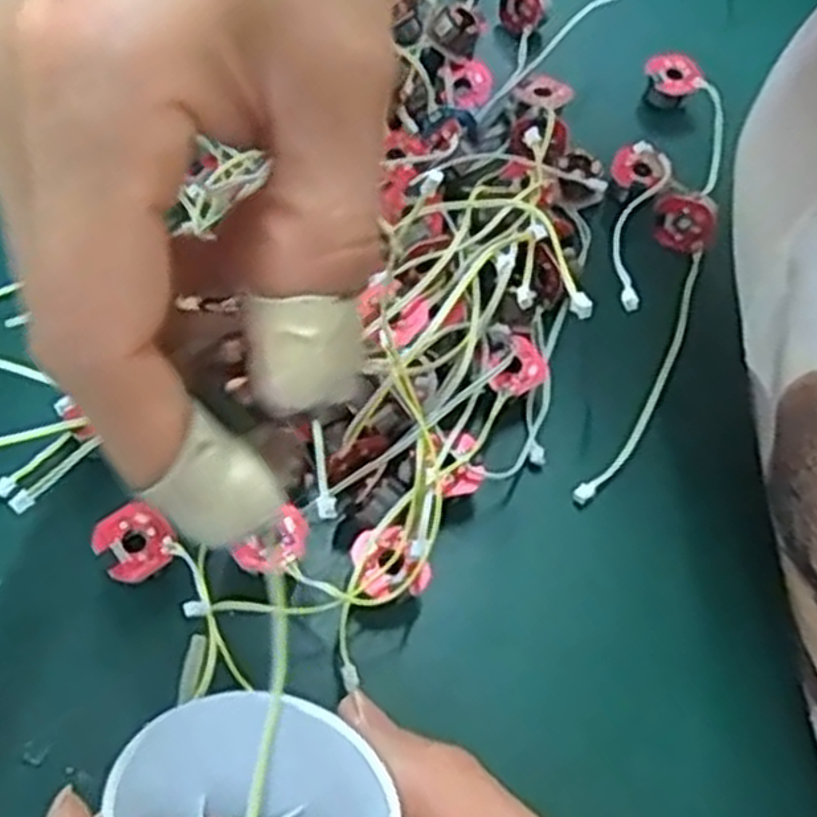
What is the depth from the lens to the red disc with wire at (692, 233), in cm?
30.9
